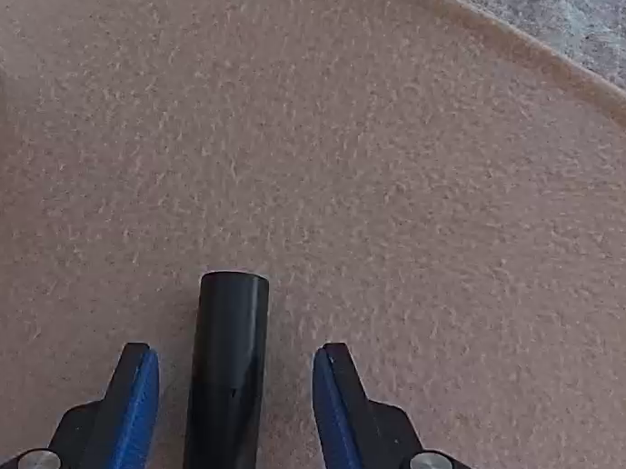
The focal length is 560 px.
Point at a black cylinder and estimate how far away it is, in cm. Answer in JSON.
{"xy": [223, 425], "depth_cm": 11.9}
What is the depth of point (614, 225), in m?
0.144
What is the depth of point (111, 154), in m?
0.157
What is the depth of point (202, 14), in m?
0.173
